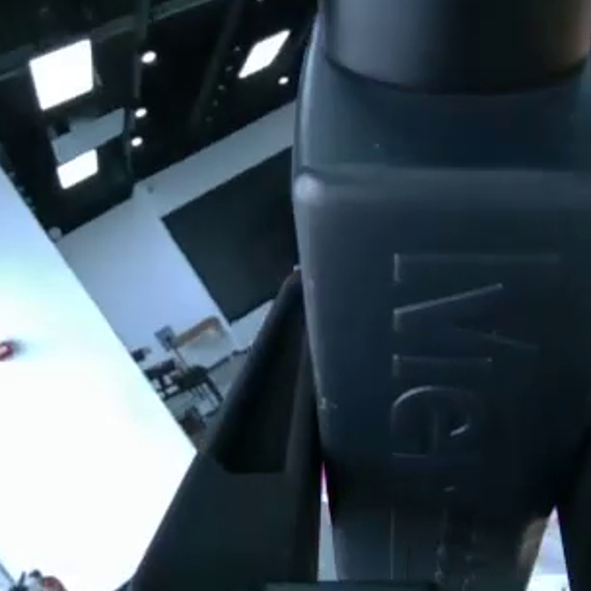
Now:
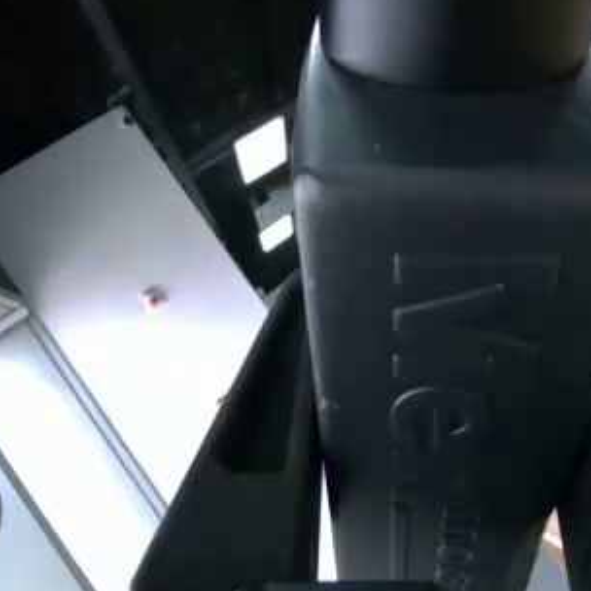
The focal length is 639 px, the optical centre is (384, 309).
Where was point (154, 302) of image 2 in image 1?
out of view
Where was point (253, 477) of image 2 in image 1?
on the gripper
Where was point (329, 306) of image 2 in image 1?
on the gripper
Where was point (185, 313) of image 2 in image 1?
out of view
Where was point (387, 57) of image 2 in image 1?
on the gripper
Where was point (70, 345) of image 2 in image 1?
out of view
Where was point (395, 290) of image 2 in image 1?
on the gripper
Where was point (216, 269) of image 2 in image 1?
out of view
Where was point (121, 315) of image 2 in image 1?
out of view
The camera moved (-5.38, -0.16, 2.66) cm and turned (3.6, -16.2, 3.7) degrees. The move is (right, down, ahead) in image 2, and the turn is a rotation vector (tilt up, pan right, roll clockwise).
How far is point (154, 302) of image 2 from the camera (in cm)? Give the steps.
Same point in image 1: out of view, so can't triangulate
Depth ~ 380.7 cm
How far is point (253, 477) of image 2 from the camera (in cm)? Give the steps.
Same point in image 1: it moves with the camera, so can't triangulate
Depth ~ 7.7 cm
